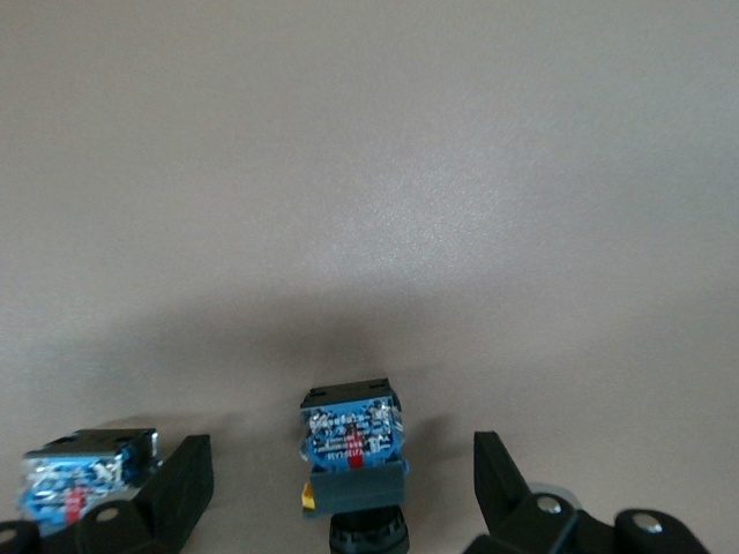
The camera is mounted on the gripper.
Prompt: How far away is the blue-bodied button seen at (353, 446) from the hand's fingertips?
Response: 0.7 centimetres.

